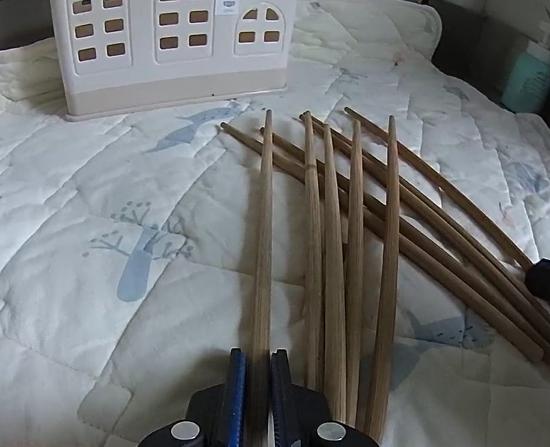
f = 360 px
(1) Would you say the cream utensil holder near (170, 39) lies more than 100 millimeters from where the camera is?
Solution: yes
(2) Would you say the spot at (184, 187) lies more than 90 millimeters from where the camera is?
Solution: yes
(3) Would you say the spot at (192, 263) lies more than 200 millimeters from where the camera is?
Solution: no
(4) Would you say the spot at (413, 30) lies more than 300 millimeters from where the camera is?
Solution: yes
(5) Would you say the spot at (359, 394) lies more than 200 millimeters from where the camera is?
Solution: no
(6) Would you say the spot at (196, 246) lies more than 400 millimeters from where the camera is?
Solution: no
